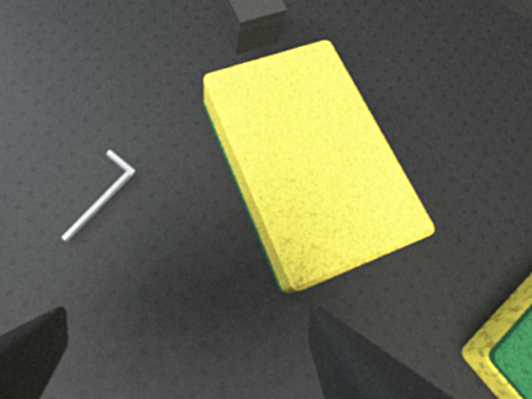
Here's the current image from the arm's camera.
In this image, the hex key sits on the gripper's left.
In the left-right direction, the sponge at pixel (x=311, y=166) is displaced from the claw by 2.0 inches to the right.
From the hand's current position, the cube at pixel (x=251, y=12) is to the right.
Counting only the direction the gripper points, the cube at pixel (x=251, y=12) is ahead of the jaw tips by 5.0 inches.
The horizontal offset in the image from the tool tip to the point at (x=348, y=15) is 3.5 inches to the right.
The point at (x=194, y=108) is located 5.5 inches from the end effector's fingertips.
